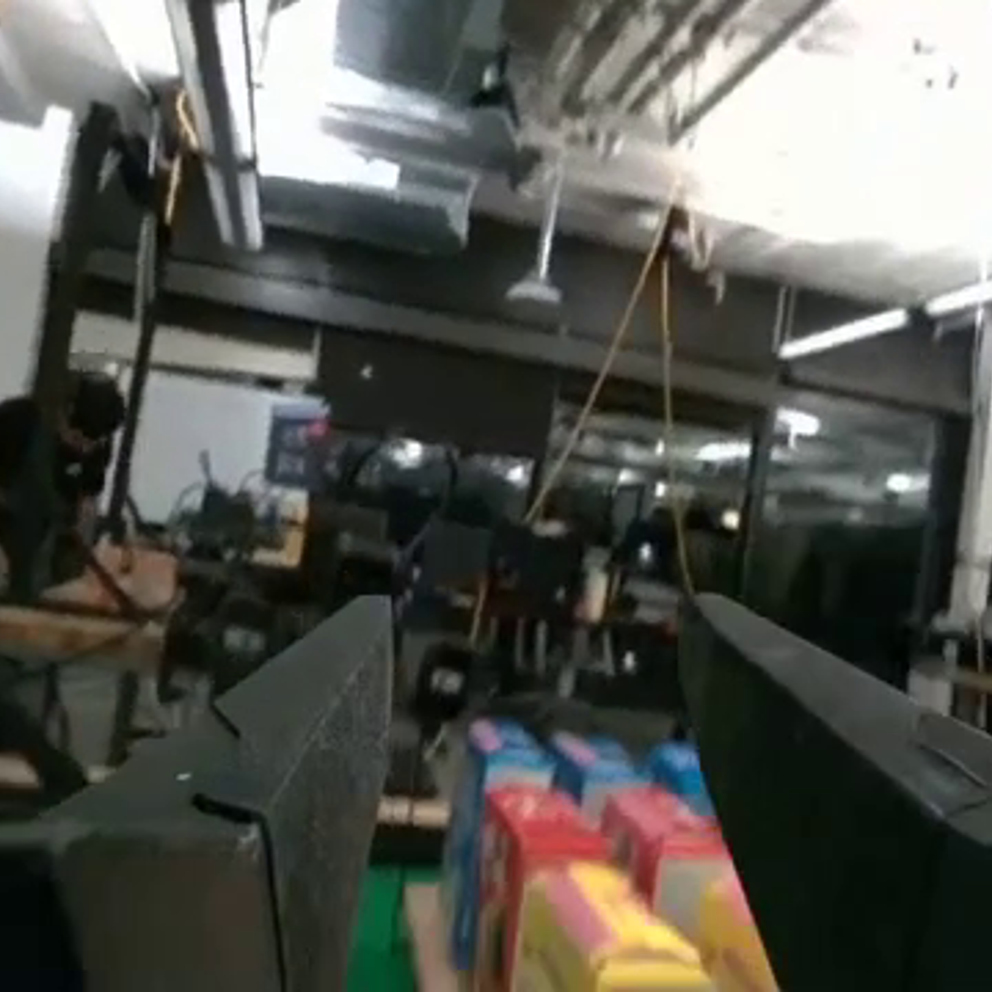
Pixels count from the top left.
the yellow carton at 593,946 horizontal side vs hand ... right
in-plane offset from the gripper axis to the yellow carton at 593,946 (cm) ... right 3; down 19
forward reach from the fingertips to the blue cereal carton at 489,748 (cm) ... 35
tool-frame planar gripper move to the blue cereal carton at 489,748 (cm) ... left 0; down 28
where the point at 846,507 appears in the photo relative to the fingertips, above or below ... above
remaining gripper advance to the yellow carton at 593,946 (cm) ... 13
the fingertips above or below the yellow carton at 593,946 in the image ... above
